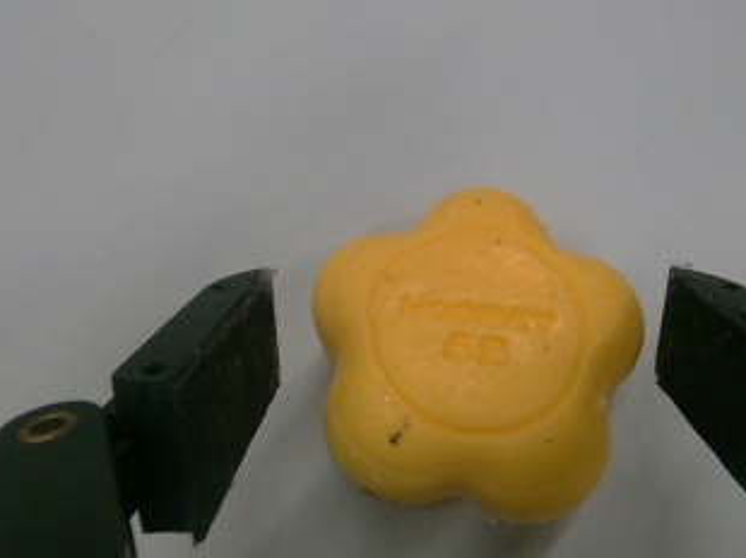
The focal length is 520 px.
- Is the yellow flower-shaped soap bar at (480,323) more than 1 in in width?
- Yes.
